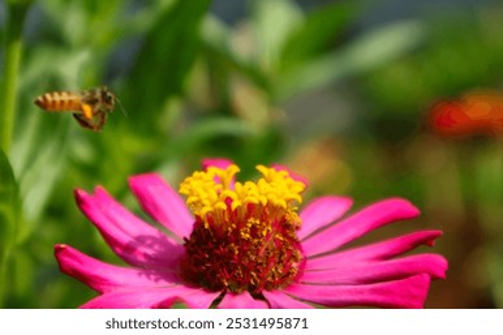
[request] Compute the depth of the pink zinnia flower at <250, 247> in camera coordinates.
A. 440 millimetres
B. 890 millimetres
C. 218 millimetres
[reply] C
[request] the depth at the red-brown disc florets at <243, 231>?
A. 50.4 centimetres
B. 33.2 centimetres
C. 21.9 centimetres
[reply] C
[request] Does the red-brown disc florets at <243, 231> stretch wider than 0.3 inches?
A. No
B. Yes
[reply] B
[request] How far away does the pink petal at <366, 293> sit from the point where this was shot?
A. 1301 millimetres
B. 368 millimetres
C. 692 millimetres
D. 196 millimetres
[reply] D
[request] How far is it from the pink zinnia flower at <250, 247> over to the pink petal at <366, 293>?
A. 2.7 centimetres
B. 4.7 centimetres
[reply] A
